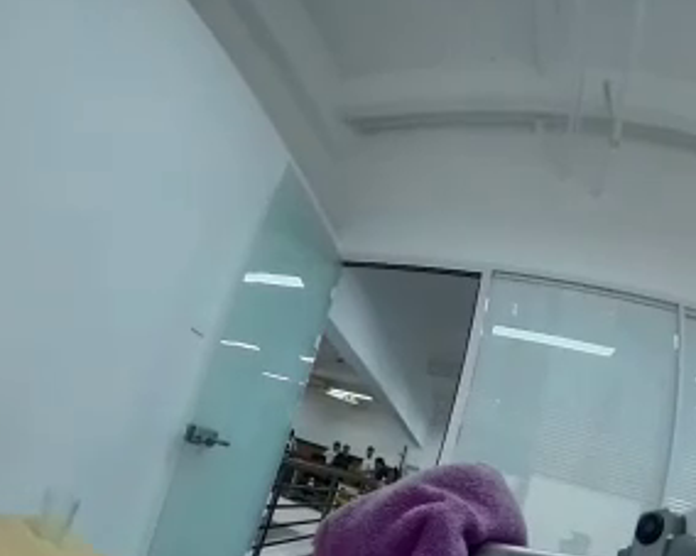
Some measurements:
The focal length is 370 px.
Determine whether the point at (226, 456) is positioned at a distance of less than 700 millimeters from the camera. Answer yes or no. No
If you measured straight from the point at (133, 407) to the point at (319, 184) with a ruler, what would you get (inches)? 79.2 inches
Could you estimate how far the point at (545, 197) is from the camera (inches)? 92.6 inches
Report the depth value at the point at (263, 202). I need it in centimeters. 180.2 centimeters
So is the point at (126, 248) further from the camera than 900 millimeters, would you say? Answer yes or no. Yes
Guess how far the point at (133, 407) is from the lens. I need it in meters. 1.087 meters
